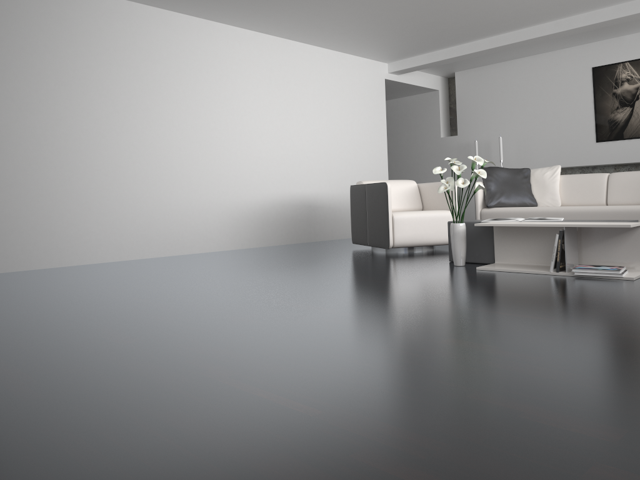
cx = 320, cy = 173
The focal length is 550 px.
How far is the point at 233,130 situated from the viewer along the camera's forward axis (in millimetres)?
6113

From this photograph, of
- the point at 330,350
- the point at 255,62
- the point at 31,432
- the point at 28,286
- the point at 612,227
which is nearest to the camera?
the point at 31,432

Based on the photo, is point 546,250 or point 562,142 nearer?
point 546,250

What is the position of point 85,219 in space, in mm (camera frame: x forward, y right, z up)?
(4936, -2099, -405)

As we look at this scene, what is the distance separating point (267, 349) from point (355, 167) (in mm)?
5694

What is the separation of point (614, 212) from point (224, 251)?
3771mm

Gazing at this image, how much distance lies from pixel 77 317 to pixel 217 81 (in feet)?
12.6

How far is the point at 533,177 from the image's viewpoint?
5.91m

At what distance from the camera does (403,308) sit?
2517mm

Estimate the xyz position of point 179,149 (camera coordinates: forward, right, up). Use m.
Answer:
(5.63, -1.44, 0.25)

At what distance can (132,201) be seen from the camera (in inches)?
207

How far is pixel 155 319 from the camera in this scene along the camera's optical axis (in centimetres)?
243

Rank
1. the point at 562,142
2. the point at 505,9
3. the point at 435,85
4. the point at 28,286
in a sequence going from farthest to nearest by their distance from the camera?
the point at 435,85 > the point at 562,142 > the point at 505,9 > the point at 28,286

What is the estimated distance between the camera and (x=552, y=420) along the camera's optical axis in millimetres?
1220

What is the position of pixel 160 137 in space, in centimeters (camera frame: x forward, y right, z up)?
(549, -159, 37)

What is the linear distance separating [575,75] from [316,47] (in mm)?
3543

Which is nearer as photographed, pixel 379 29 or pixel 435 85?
pixel 379 29

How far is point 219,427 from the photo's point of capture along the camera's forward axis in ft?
4.05

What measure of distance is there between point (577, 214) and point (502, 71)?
370cm

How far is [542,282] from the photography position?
3155 millimetres

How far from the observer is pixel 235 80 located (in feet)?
20.2

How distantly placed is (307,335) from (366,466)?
1032 mm

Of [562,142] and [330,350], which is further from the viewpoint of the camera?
[562,142]
